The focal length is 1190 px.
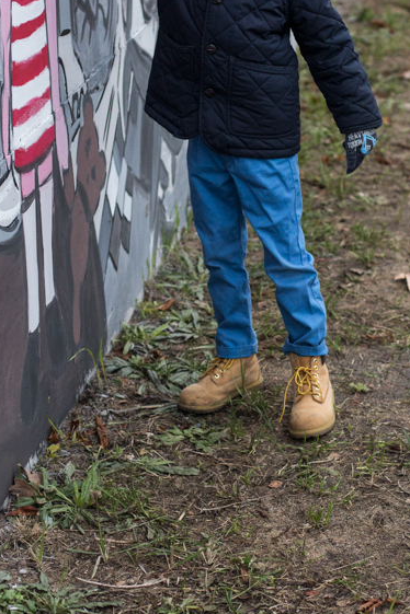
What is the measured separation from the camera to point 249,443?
3.41 meters

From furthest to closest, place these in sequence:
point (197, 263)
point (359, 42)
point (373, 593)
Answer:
point (359, 42)
point (197, 263)
point (373, 593)

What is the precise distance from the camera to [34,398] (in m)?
3.16

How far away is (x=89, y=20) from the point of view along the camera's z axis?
11.3 feet

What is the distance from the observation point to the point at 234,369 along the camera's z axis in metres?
3.57

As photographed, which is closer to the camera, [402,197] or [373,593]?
[373,593]

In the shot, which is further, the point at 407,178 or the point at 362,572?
the point at 407,178

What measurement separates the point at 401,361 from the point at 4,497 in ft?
4.61

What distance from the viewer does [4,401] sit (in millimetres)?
2953

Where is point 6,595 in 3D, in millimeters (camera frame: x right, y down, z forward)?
(-447, 649, 2737)

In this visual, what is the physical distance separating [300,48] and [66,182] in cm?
75

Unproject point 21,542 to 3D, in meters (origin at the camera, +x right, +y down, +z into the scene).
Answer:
(-0.44, 0.57, 2.94)

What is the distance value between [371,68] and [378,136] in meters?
1.04

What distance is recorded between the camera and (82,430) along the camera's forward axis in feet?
11.2

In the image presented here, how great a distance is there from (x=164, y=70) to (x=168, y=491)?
3.73 feet

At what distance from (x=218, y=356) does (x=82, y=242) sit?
53 centimetres

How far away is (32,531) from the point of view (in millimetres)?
2978

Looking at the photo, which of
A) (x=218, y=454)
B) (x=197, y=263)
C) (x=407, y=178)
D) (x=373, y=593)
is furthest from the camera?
(x=407, y=178)

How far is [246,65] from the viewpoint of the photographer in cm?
311

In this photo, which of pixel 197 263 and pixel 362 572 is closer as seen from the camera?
pixel 362 572

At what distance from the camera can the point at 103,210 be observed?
12.0 feet

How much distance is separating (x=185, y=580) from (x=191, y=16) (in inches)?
56.5

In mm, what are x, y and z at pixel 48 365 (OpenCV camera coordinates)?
(-424, 156, 3256)
